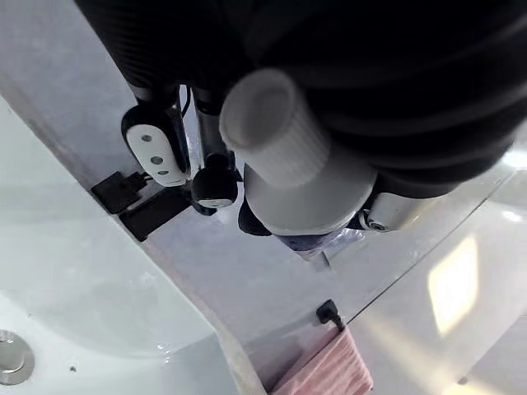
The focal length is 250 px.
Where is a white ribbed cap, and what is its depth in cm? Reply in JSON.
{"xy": [269, 127], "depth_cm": 5.6}
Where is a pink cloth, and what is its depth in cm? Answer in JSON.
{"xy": [338, 370], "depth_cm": 61.1}
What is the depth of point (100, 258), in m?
0.276
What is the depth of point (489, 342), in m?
1.007
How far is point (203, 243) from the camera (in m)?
0.448
